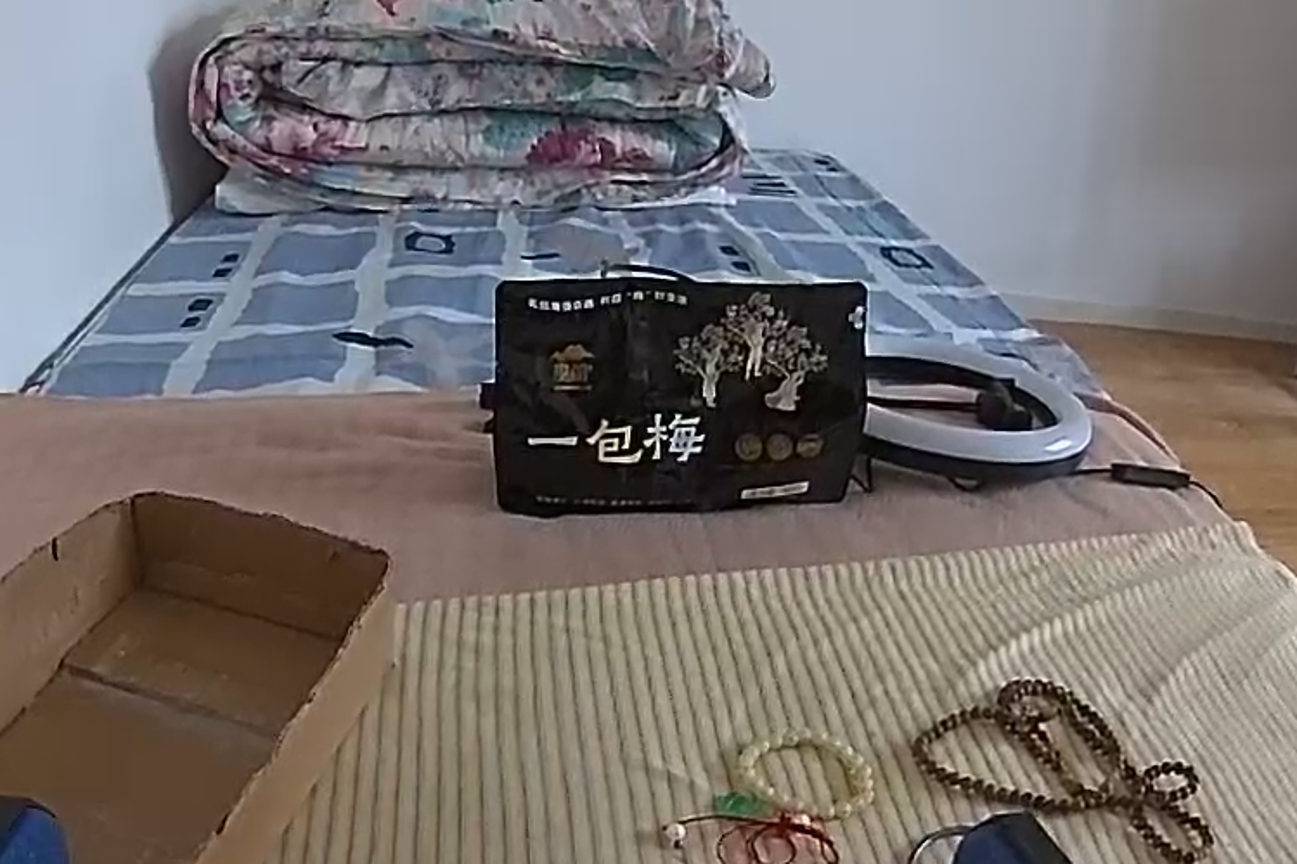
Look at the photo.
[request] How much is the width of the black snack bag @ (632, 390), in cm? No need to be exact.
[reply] Around 15 cm, I'd say.
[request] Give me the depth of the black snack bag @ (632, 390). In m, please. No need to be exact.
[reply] Roughly 0.65 m.
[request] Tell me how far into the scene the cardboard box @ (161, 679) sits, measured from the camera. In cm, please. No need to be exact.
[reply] About 52 cm from the camera.
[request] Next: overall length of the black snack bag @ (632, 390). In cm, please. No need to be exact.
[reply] 24 cm end to end.
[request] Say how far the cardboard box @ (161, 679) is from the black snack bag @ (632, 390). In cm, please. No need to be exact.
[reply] That's roughly 33 cm.
